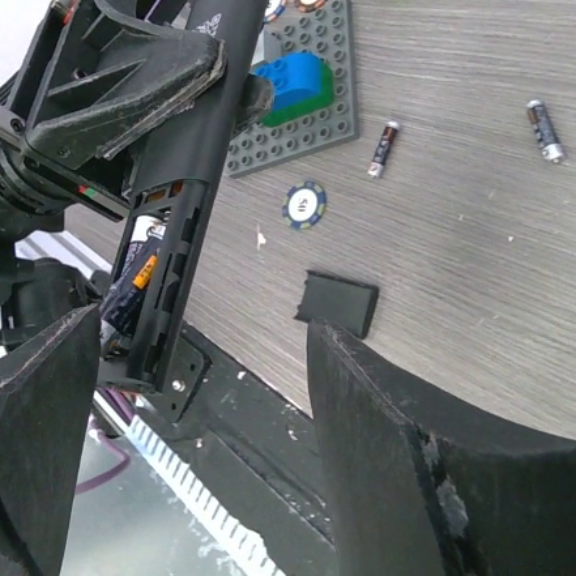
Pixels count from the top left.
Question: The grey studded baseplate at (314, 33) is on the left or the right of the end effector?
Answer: Right.

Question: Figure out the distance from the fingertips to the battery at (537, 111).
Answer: 30.3 cm.

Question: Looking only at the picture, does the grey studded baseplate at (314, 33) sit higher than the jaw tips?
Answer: Yes.

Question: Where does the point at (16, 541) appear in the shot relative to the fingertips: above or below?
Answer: Below.

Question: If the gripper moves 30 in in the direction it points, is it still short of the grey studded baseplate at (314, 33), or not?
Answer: No.

